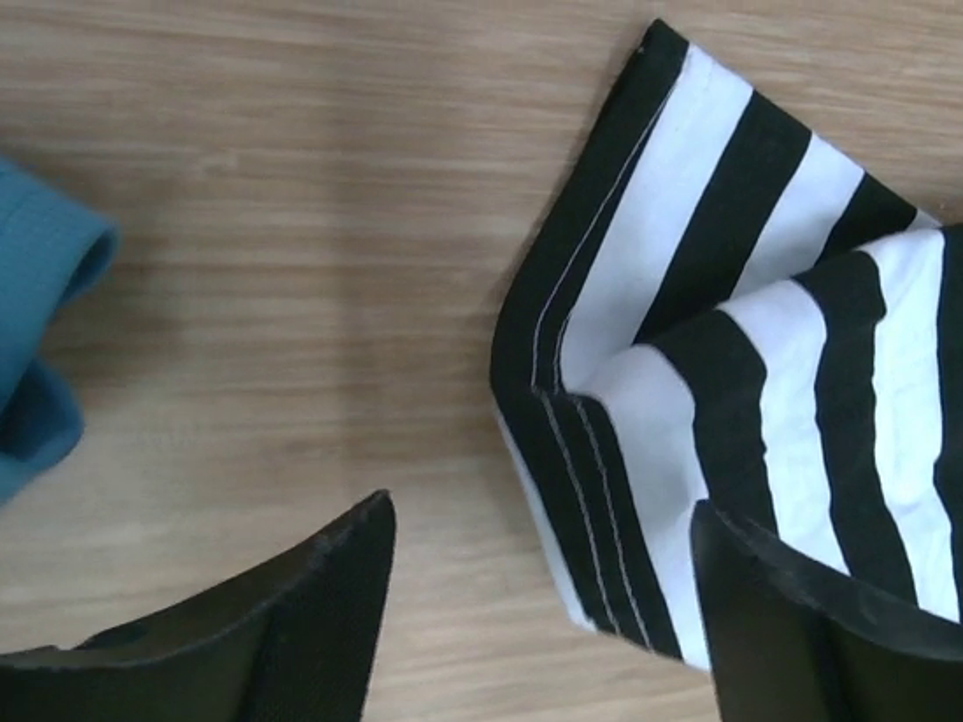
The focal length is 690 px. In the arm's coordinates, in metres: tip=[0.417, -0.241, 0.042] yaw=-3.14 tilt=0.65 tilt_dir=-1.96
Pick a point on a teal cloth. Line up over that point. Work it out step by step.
Teal cloth: at (57, 246)
Going straight down, the gripper lands at: (533, 489)
Error right in the picture ≈ -0.083 m
Error up in the picture ≈ 0.056 m
Picture right, in the arm's axes = (cos(yaw), sin(yaw)) = (cos(-3.14), sin(-3.14)) = (-1.000, -0.002)
Picture up, in the arm's axes = (-sin(yaw), cos(yaw)) = (0.002, -1.000)
Move = error right * picture right + error up * picture up = -0.083 * (-1.000, -0.002) + 0.056 * (0.002, -1.000) = (0.083, -0.056) m
Goal = tip + move = (0.417, -0.241) + (0.083, -0.056) = (0.500, -0.297) m
Distance to move = sqrt(0.083^2 + (-0.056)^2) = 0.100 m
Lined up to begin with (within 0.02 m)? 0.100 >= 0.02, so no
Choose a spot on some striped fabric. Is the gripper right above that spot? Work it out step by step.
Striped fabric: at (739, 325)
Going straight down, the gripper lands at: (533, 489)
Error right in the picture ≈ 0.045 m
Error up in the picture ≈ 0.038 m
Picture right, in the arm's axes = (cos(yaw), sin(yaw)) = (cos(-3.14), sin(-3.14)) = (-1.000, -0.002)
Picture up, in the arm's axes = (-sin(yaw), cos(yaw)) = (0.002, -1.000)
Move = error right * picture right + error up * picture up = 0.045 * (-1.000, -0.002) + 0.038 * (0.002, -1.000) = (-0.045, -0.038) m
Goal = tip + move = (0.417, -0.241) + (-0.045, -0.038) = (0.372, -0.279) m
Distance to move = sqrt((-0.045)^2 + (-0.038)^2) = 0.059 m
Lined up (within 0.02 m)? 0.059 >= 0.02, so no
